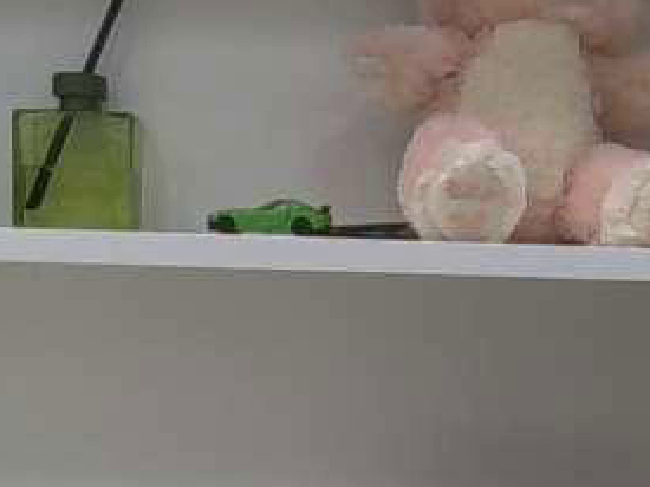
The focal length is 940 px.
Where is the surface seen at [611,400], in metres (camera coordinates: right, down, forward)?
(0.235, 0.130, 0.753)

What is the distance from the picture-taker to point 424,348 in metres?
0.75

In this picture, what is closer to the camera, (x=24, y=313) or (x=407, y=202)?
(x=407, y=202)

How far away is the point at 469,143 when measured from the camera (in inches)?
21.07

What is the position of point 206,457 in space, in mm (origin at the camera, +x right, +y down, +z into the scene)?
(-96, 174, 744)

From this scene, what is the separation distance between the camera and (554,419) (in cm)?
75.2

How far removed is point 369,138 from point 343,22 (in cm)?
9.1

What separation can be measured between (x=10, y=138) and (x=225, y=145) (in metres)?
0.17

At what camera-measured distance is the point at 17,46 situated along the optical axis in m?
0.74

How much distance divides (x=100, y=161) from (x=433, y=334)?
292 millimetres

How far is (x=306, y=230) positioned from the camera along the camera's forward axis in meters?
0.58

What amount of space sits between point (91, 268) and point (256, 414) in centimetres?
17.5

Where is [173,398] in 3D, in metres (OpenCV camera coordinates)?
(-0.122, 0.126, 0.743)

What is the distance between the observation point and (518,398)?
75.1 centimetres

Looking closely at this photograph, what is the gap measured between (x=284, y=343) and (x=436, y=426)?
0.462 ft

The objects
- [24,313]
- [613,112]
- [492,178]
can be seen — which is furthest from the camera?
[24,313]

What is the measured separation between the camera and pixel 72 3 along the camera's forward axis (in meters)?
0.74

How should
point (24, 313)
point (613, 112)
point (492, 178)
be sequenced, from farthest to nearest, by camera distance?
point (24, 313) > point (613, 112) > point (492, 178)

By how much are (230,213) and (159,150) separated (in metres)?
0.20

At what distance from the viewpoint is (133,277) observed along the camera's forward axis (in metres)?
0.74

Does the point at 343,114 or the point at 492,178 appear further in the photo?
the point at 343,114

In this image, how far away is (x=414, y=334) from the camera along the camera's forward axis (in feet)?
2.45
